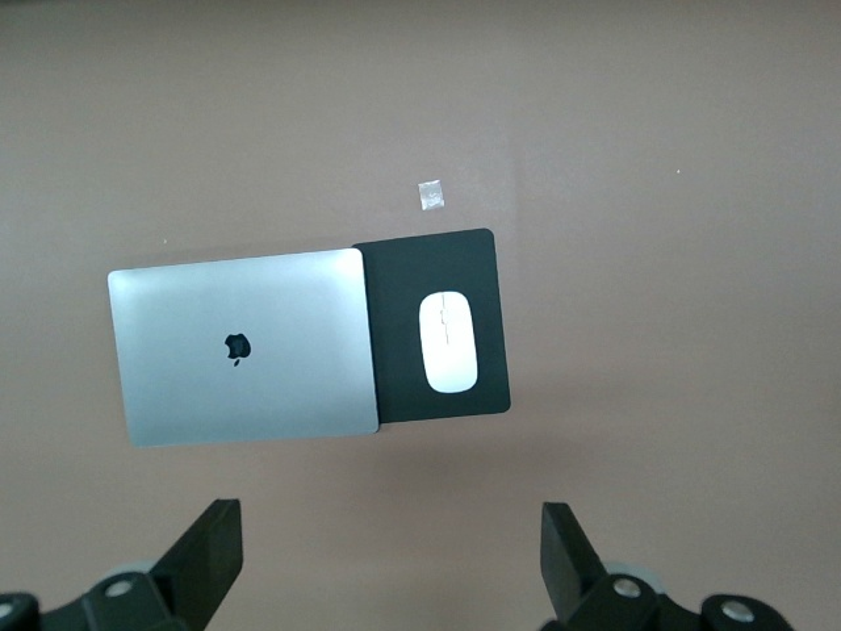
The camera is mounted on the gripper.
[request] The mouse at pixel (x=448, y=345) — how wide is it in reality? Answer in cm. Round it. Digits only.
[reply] 6
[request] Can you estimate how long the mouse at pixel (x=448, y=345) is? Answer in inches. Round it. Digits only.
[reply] 4
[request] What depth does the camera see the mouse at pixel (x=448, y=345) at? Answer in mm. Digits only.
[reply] 570
